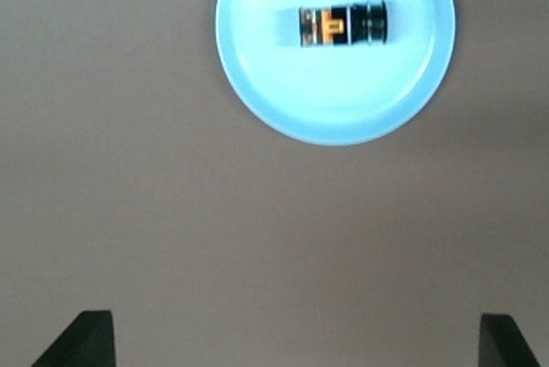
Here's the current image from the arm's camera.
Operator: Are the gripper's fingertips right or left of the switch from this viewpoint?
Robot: Left.
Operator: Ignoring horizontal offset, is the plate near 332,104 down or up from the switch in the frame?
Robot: Down.
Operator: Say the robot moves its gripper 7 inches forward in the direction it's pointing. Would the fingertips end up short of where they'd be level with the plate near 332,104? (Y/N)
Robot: Y.
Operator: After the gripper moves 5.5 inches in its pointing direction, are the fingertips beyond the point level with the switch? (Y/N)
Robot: N.
